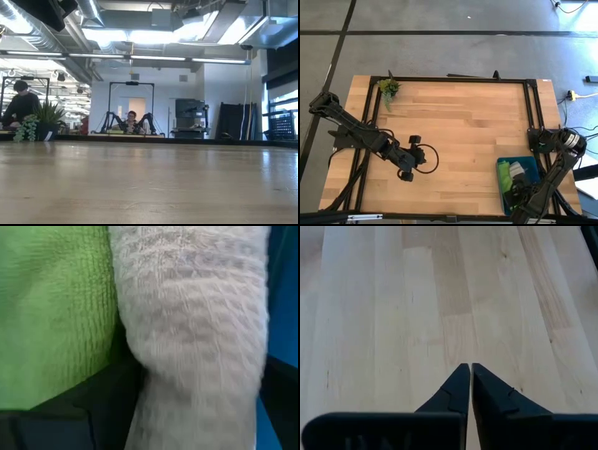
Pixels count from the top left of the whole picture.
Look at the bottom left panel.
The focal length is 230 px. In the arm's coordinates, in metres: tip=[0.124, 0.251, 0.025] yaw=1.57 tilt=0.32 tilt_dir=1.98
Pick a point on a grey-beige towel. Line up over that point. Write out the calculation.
Grey-beige towel: pixel (193, 285)
Going straight down, the gripper lands at: (201, 361)
Gap right in the picture ≈ -0.014 m
Gap up in the picture ≈ 0.037 m
Picture right, in the arm's axes = (cos(yaw), sin(yaw)) = (cos(1.57), sin(1.57)) = (0.001, 1.000)
Picture up, in the arm's axes = (-sin(yaw), cos(yaw)) = (-1.000, 0.001)
Move = gap right · picture right + gap up · picture up = -0.014 · (0.001, 1.000) + 0.037 · (-1.000, 0.001) = (-0.037, -0.014) m
New position = tip + move = (0.124, 0.251) + (-0.037, -0.014) = (0.087, 0.237) m
Length of the move = √((-0.037)² + (-0.014)²) = 0.040 m
Lined up before the move (within 0.02 m)? 0.040 ≥ 0.02, so no
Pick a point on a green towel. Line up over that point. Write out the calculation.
Green towel: pixel (37, 292)
Going straight down, the gripper lands at: (201, 361)
Gap right in the picture ≈ -0.067 m
Gap up in the picture ≈ 0.033 m
Picture right, in the arm's axes = (cos(yaw), sin(yaw)) = (cos(1.57), sin(1.57)) = (0.001, 1.000)
Picture up, in the arm's axes = (-sin(yaw), cos(yaw)) = (-1.000, 0.001)
Move = gap right · picture right + gap up · picture up = -0.067 · (0.001, 1.000) + 0.033 · (-1.000, 0.001) = (-0.033, -0.067) m
New position = tip + move = (0.124, 0.251) + (-0.033, -0.067) = (0.091, 0.184) m
Length of the move = √((-0.033)² + (-0.067)²) = 0.075 m
Lined up before the move (within 0.02 m)? 0.075 ≥ 0.02, so no
